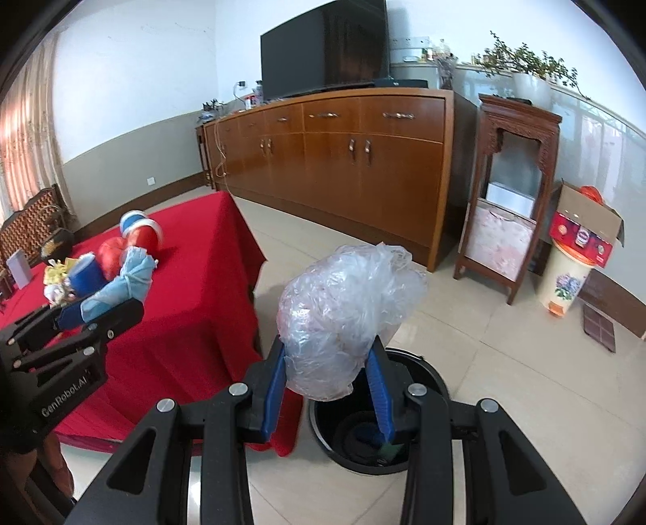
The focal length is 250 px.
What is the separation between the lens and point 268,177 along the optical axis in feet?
5.23

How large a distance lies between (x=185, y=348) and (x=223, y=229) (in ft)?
0.89

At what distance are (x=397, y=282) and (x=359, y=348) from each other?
0.115 feet

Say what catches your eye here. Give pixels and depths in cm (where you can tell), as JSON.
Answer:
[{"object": "mask", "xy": [121, 283], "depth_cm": 12.6}, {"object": "crumpled clear plastic bag", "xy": [343, 315]}]

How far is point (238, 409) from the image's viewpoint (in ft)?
0.23

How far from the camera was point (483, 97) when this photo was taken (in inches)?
21.38

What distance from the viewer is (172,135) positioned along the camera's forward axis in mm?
2076

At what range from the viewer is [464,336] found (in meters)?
0.74

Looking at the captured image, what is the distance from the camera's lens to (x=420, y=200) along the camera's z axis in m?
0.93

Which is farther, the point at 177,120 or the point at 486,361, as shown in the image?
the point at 177,120

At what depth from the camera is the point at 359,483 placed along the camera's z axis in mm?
421

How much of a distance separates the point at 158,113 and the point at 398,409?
320.8 centimetres

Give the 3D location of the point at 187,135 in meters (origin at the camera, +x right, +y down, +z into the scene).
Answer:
(-1.614, -1.669, 2.207)

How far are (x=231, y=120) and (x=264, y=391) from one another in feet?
6.92

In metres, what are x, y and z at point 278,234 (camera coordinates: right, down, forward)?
(-0.273, -0.258, 1.406)

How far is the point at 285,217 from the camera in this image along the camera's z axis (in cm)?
158.5

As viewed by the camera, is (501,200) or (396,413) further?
(501,200)

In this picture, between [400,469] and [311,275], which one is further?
[400,469]
